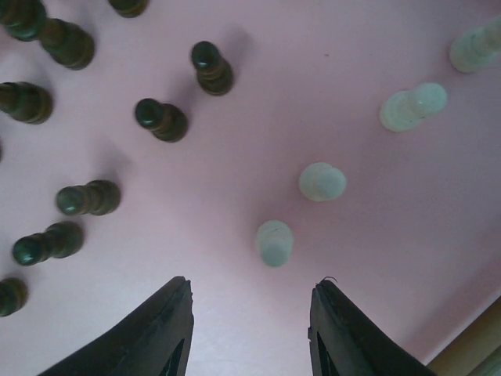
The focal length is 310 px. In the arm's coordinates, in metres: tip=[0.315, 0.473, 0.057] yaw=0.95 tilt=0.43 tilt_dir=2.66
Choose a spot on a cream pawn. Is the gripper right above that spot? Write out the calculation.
Cream pawn: at (274, 241)
Going straight down, the gripper lands at: (260, 263)
Error right in the picture ≈ 0.006 m
Error up in the picture ≈ 0.014 m
Picture right, in the arm's axes = (cos(yaw), sin(yaw)) = (cos(0.95), sin(0.95)) = (0.582, 0.813)
Picture up, in the arm's axes = (-sin(yaw), cos(yaw)) = (-0.813, 0.582)
Move = error right · picture right + error up · picture up = 0.006 · (0.582, 0.813) + 0.014 · (-0.813, 0.582) = (-0.008, 0.013) m
Goal = tip + move = (0.315, 0.473) + (-0.008, 0.013) = (0.307, 0.486) m
Length of the move = √((-0.008)² + 0.013²) = 0.015 m
Lined up (within 0.02 m)? 0.015 < 0.02, so yes
